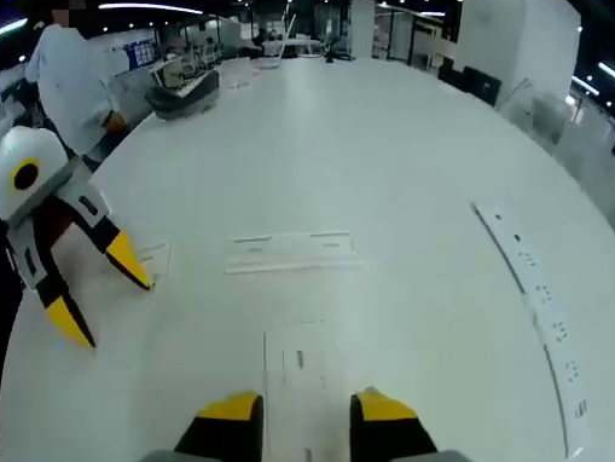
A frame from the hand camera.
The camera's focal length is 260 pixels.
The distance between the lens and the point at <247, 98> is 20 inches.
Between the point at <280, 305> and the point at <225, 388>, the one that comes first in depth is the point at <225, 388>.
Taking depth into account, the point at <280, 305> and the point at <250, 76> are 28 inches apart.
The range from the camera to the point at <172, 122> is 18 inches.
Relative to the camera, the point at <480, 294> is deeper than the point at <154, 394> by 2 inches.
